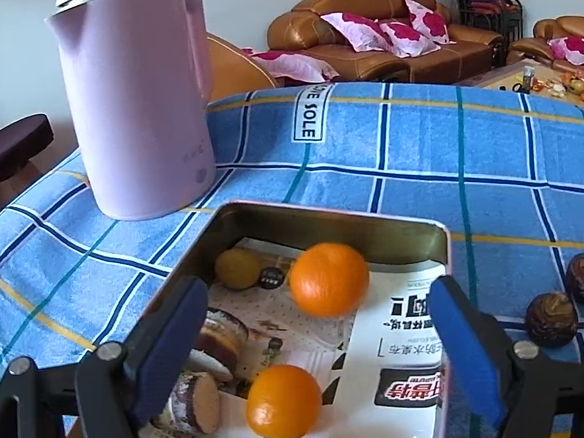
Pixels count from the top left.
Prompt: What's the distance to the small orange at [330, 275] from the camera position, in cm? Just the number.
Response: 18.3

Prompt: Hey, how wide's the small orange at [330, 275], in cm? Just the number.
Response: 4.5

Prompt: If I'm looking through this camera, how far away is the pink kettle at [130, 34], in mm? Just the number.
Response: 216

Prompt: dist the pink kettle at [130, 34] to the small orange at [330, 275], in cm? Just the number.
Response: 22.5

